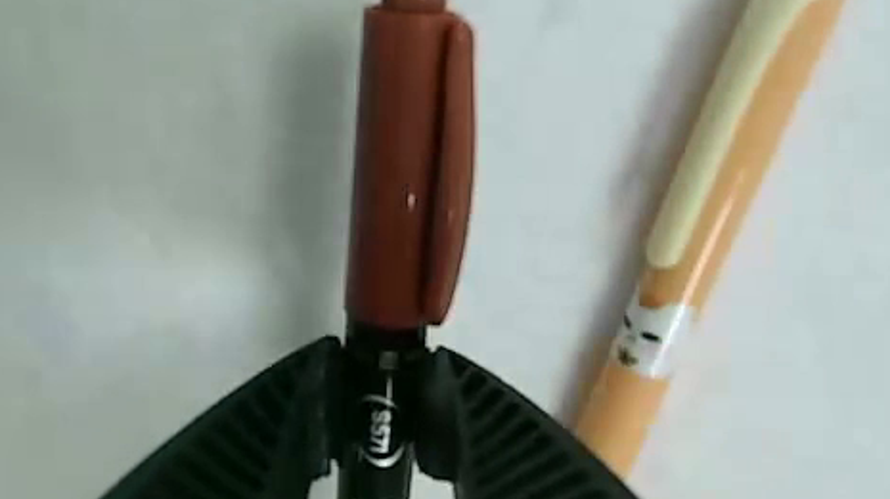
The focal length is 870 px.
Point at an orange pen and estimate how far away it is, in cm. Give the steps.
Position in the image: (730, 151)
Opposite edges: (687, 139), (766, 175)
Size in pixels = √((766 − 687)² + (175 − 139)²) = 87 px
True size ≈ 1.5 cm
Depth = focal length × true size / size in pixels = 870 × 1.5 / 87 = 15.0 cm
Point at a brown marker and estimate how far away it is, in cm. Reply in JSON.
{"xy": [404, 167], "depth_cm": 11.7}
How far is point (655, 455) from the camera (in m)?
0.174
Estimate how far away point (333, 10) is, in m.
0.134
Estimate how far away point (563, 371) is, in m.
0.166
